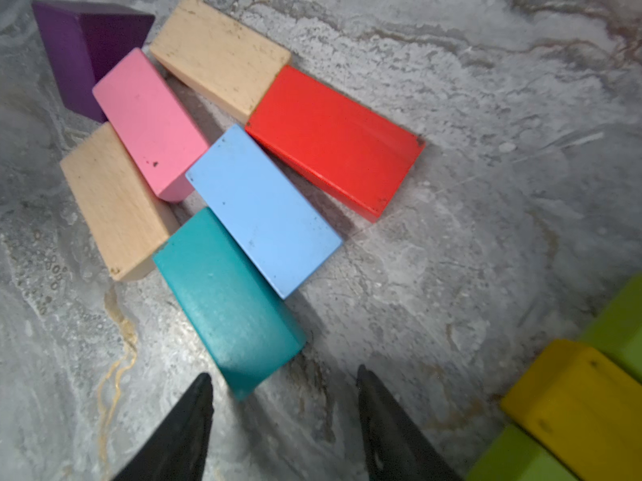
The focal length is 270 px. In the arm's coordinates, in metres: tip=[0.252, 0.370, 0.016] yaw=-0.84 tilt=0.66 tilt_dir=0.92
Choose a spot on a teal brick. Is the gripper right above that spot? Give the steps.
Teal brick: at (226, 299)
Spot straight below the gripper: (291, 382)
Offset right in the picture ≈ -0.021 m
Offset up in the picture ≈ 0.029 m
Picture right, in the arm's axes = (cos(yaw), sin(yaw)) = (cos(-0.84), sin(-0.84)) = (0.667, -0.745)
Picture up, in the arm's axes = (-sin(yaw), cos(yaw)) = (0.745, 0.667)
Move = offset right * picture right + offset up * picture up = -0.021 * (0.667, -0.745) + 0.029 * (0.745, 0.667) = (0.008, 0.035) m
Target = tip + move = (0.252, 0.370) + (0.008, 0.035) = (0.260, 0.405) m
Length of the move = sqrt(0.008^2 + 0.035^2) = 0.036 m
Lined up (within 0.02 m)? 0.036 >= 0.02, so no
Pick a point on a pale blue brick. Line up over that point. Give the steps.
Pale blue brick: at (265, 209)
Spot straight below the gripper: (291, 382)
Offset right in the picture ≈ -0.008 m
Offset up in the picture ≈ 0.058 m
Picture right, in the arm's axes = (cos(yaw), sin(yaw)) = (cos(-0.84), sin(-0.84)) = (0.667, -0.745)
Picture up, in the arm's axes = (-sin(yaw), cos(yaw)) = (0.745, 0.667)
Move = offset right * picture right + offset up * picture up = -0.008 * (0.667, -0.745) + 0.058 * (0.745, 0.667) = (0.038, 0.045) m
Target = tip + move = (0.252, 0.370) + (0.038, 0.045) = (0.290, 0.415) m
Length of the move = sqrt(0.038^2 + 0.045^2) = 0.059 m
Lined up to begin with (within 0.02 m)? 0.059 >= 0.02, so no
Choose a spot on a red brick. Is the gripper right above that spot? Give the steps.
Red brick: at (334, 137)
Spot straight below the gripper: (291, 382)
Offset right in the picture ≈ 0.017 m
Offset up in the picture ≈ 0.082 m
Picture right, in the arm's axes = (cos(yaw), sin(yaw)) = (cos(-0.84), sin(-0.84)) = (0.667, -0.745)
Picture up, in the arm's axes = (-sin(yaw), cos(yaw)) = (0.745, 0.667)
Move = offset right * picture right + offset up * picture up = 0.017 * (0.667, -0.745) + 0.082 * (0.745, 0.667) = (0.072, 0.042) m
Target = tip + move = (0.252, 0.370) + (0.072, 0.042) = (0.324, 0.412) m
Length of the move = sqrt(0.072^2 + 0.042^2) = 0.083 m
Lined up (within 0.02 m)? 0.083 >= 0.02, so no
